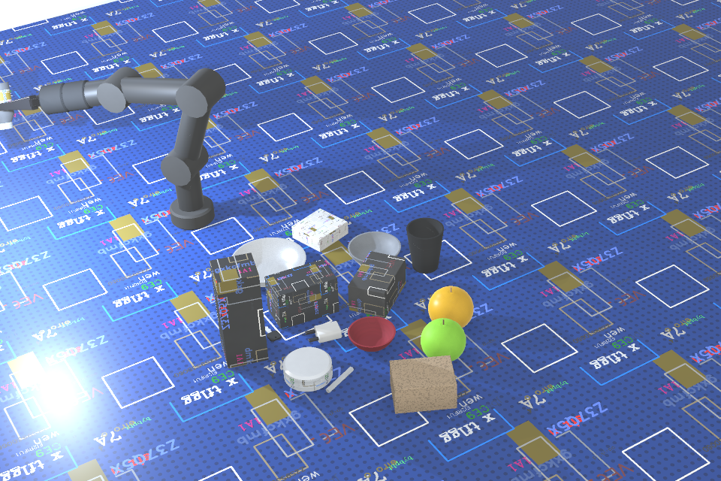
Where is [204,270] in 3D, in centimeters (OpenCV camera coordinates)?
(-30.8, 5.9, 228.1)

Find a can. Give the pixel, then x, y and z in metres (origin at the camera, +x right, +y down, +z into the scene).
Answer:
(307,369), at (-0.091, 0.221, 1.980)

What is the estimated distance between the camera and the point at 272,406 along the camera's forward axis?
1.960 m

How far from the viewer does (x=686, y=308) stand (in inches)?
83.81

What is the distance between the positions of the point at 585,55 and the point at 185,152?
1.179 meters

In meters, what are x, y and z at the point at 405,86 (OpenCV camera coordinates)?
(0.111, -0.381, 2.868)

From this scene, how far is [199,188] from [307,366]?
0.558 meters

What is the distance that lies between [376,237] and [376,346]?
13.59 inches

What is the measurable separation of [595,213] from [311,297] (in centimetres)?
65.9

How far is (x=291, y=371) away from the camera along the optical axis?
77.85 inches

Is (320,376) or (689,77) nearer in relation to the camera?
(320,376)

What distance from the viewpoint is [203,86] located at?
7.198 feet

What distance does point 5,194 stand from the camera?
2.536 m

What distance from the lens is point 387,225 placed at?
7.821ft

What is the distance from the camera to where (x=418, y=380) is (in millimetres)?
1919

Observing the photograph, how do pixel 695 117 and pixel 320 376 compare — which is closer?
pixel 320 376

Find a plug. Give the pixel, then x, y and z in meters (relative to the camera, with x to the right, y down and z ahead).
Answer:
[325,332], at (-0.063, 0.166, 2.081)

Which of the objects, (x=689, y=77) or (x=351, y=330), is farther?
(x=689, y=77)

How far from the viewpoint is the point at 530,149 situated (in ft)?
8.547
